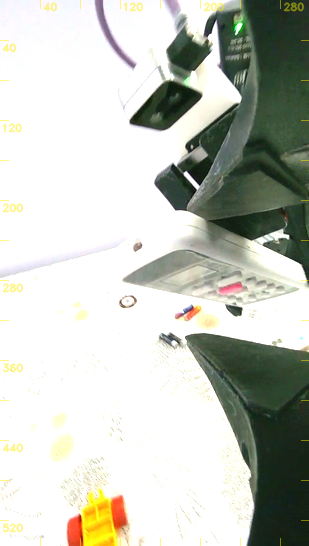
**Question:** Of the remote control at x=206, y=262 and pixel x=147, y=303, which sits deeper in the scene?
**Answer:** pixel x=147, y=303

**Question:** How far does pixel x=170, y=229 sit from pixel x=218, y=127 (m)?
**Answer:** 0.11

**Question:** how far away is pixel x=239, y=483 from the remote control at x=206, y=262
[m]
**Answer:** 0.33

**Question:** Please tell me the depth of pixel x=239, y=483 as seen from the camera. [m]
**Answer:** 0.32

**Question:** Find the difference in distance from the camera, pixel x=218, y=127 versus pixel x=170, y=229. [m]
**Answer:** 0.07

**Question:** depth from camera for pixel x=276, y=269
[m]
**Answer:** 0.15

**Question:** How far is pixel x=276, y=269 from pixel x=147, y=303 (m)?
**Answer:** 0.46

